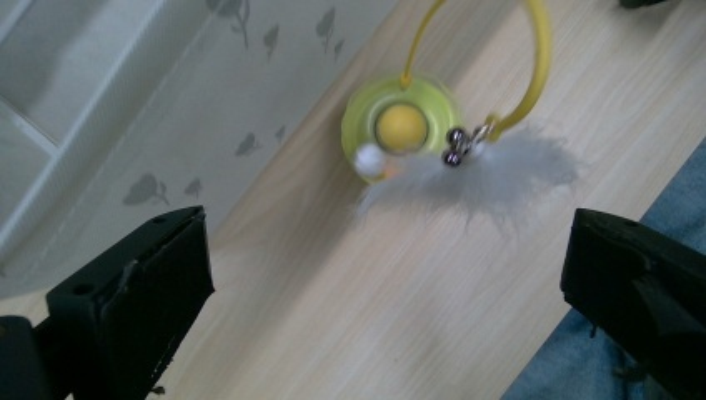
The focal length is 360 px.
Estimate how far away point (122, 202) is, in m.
0.165
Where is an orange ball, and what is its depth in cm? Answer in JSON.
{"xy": [400, 127], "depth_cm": 25.0}
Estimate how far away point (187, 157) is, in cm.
18.7
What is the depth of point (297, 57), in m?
0.218
